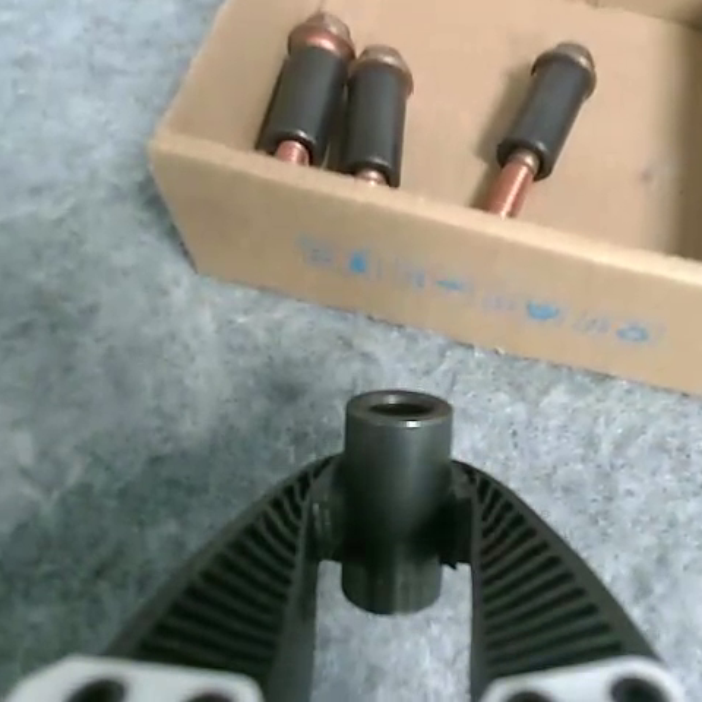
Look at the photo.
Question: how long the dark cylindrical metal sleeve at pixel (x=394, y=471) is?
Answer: Somewhere around 4.0cm.

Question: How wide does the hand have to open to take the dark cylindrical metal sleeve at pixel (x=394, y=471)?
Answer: I'd estimate 1.7cm.

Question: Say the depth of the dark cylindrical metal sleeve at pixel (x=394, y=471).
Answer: Looks like 11.2cm.

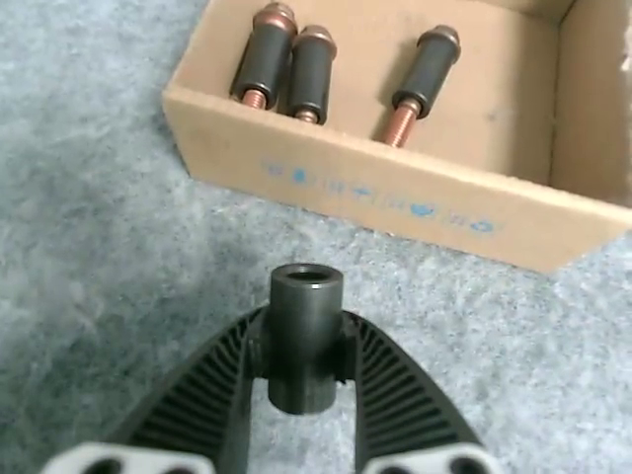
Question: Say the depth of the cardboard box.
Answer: Looks like 20.9cm.

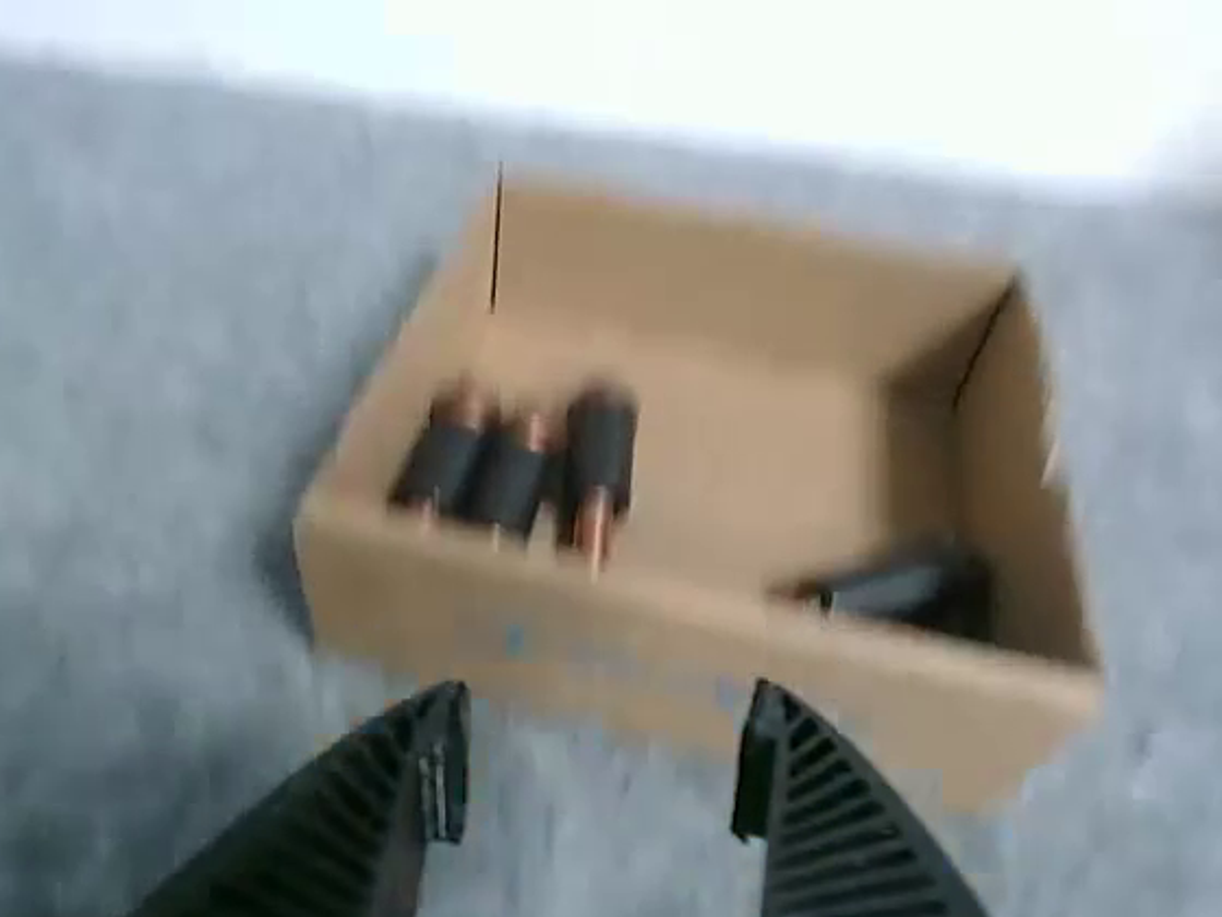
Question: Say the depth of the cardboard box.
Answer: Looks like 30.0cm.

